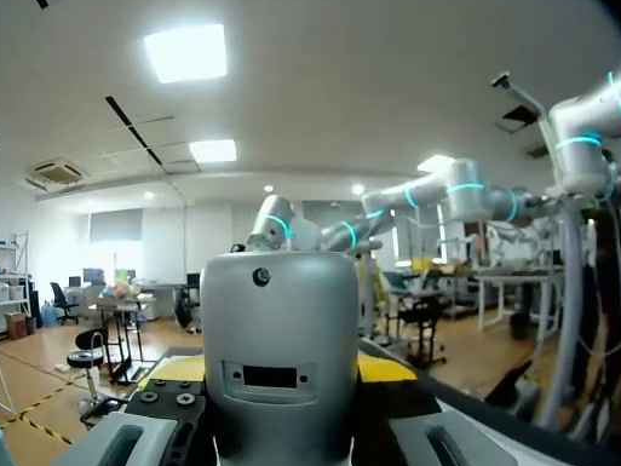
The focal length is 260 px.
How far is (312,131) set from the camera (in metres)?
3.01

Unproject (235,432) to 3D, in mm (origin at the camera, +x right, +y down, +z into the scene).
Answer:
(-23, 64, 61)

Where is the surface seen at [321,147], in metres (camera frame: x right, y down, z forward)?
(0.167, -1.210, 3.474)

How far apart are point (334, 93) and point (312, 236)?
207.1 centimetres

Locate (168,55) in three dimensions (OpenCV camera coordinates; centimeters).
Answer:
(-100.0, -135.1, 134.3)

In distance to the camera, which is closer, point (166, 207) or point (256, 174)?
point (256, 174)

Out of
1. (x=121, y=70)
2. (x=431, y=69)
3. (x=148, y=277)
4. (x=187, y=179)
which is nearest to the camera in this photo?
(x=121, y=70)

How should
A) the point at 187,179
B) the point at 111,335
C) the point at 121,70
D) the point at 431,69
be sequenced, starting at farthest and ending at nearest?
the point at 187,179 > the point at 111,335 > the point at 431,69 > the point at 121,70

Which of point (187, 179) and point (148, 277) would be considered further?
point (148, 277)

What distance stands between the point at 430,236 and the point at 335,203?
207.8 cm

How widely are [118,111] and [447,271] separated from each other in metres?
4.78

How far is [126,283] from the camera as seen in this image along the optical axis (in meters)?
1.82

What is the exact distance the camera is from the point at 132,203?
4.31 m

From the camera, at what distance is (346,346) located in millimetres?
71

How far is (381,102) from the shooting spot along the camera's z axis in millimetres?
2398

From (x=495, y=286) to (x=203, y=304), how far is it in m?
5.06

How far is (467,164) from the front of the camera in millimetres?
627

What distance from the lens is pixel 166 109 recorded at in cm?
207.4

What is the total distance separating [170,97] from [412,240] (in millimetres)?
4658

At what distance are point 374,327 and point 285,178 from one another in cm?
290.1

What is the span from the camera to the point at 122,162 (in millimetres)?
2923

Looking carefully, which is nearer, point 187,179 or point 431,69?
point 431,69

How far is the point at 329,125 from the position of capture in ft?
9.51
